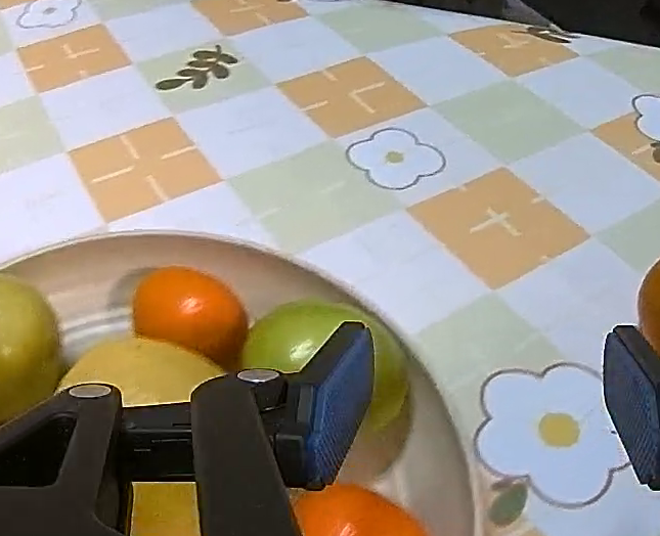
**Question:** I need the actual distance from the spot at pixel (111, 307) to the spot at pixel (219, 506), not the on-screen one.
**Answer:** 0.198 m

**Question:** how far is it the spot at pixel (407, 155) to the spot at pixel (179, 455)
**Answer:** 0.256 m

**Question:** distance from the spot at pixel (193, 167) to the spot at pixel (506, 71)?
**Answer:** 0.176 m

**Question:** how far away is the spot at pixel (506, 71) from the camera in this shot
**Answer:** 0.393 m

